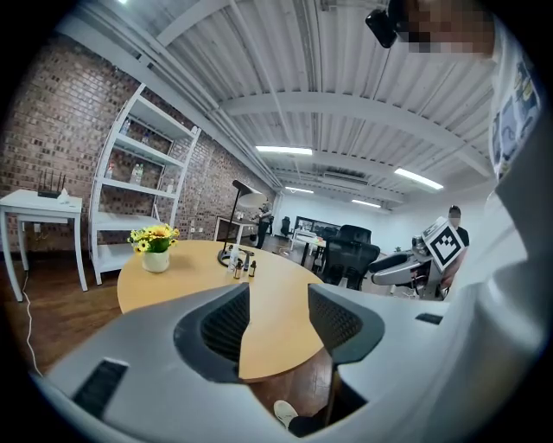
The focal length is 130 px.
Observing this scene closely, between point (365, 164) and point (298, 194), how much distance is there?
2897 mm

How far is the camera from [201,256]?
0.666 metres

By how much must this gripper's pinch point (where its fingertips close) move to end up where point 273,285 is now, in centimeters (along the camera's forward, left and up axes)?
(47.1, 3.5, -27.1)

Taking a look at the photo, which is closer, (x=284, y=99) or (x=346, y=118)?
(x=284, y=99)

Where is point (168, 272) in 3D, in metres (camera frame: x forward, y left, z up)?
(0.412, 0.449, -0.219)

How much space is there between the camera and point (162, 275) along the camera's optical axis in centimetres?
37.7

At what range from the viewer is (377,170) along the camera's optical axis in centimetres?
273.8

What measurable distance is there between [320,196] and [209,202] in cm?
407.9

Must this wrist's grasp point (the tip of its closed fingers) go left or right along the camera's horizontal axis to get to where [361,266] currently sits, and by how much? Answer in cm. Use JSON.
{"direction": "right", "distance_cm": 80.2}

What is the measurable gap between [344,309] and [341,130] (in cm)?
299.1

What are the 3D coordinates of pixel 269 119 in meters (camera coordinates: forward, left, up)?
(2.369, 0.210, 2.069)

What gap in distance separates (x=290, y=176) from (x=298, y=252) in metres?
2.842

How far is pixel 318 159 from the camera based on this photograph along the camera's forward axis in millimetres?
3141

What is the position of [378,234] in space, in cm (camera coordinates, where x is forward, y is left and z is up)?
(454.6, -405.8, -65.5)

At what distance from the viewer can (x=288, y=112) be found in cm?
205.7

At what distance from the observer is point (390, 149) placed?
2085 mm

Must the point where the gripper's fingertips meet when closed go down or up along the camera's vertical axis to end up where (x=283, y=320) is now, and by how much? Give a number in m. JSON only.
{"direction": "down", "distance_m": 0.283}

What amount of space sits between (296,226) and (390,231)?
395.7cm

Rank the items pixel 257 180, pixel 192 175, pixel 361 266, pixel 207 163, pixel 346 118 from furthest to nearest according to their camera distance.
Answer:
pixel 257 180, pixel 207 163, pixel 192 175, pixel 346 118, pixel 361 266

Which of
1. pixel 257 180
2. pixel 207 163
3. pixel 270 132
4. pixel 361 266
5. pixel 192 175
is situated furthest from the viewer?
pixel 257 180

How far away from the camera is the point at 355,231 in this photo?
1.140 m

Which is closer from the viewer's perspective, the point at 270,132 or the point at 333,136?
the point at 333,136

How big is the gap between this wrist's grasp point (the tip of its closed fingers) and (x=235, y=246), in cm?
55.0

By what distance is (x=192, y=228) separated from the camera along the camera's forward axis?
97.46 inches

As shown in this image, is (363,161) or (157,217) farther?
(363,161)

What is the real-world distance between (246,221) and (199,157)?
209.0cm

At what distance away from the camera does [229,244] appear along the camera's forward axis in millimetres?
1069
